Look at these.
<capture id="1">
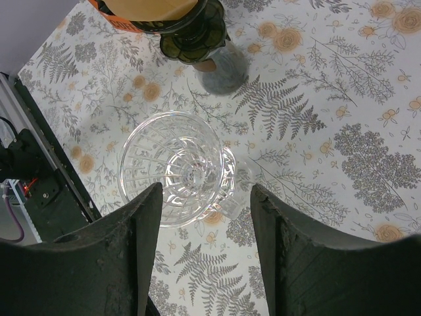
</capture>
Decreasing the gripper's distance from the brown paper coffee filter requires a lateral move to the left.
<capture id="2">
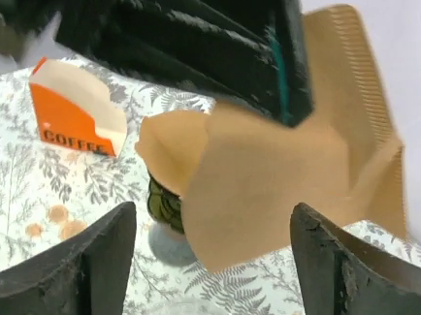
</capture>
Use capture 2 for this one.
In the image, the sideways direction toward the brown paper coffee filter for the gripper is right.
